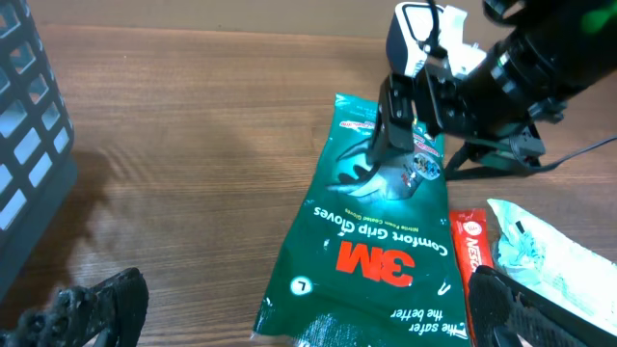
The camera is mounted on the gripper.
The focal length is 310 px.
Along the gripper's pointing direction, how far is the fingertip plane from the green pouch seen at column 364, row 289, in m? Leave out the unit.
0.092
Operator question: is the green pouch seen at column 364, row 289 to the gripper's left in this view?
No
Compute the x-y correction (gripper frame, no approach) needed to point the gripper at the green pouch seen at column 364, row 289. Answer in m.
0.039 to the right, then 0.098 down
